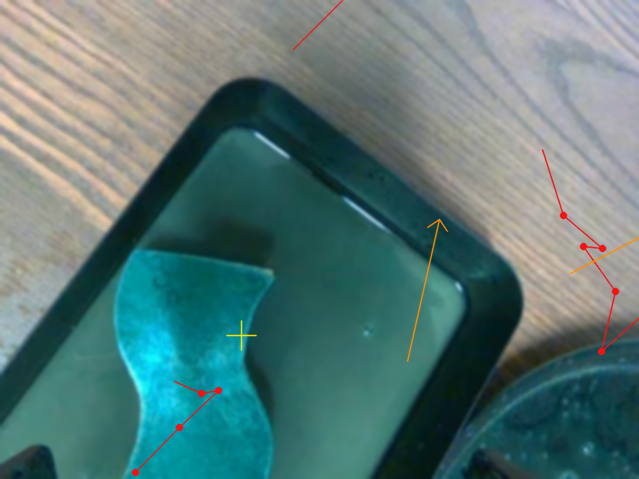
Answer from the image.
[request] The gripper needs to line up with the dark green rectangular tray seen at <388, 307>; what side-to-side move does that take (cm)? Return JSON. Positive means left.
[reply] {"left_cm": -7.0}
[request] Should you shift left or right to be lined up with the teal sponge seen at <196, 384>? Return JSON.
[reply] {"estimate": "left"}
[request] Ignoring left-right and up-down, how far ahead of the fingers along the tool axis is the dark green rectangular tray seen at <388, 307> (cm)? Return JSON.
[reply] {"estimate_cm": 18.6}
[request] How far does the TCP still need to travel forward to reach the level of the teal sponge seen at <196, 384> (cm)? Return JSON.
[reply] {"estimate_cm": 12.2}
